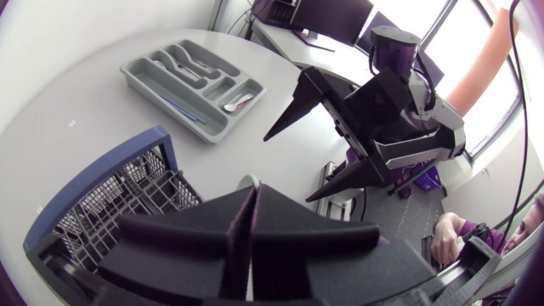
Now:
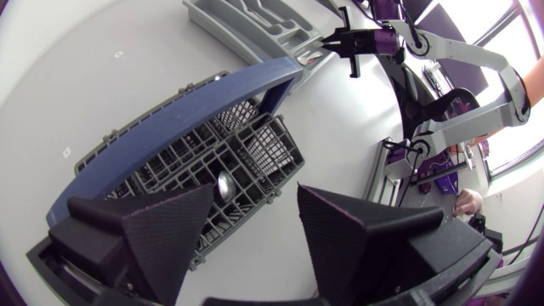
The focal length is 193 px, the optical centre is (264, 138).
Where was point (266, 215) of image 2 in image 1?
hidden
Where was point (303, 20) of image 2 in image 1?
[231, 67]
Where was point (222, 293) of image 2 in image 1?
out of view
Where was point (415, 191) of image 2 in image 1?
[395, 199]
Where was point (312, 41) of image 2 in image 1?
[238, 86]
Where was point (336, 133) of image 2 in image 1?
[269, 170]
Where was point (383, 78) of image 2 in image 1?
hidden
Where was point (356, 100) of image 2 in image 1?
[291, 133]
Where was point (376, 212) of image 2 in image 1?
on the gripper
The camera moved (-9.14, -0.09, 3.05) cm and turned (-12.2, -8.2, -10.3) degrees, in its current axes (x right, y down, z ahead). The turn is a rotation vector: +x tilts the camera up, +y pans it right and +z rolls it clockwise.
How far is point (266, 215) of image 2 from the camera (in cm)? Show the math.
In image 1: hidden, so can't triangulate
Depth by eye ≈ 29.5 cm
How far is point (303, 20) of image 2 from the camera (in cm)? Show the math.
In image 1: (231, 67)
Lens distortion: too large to triangulate
Depth by eye ≈ 49.4 cm
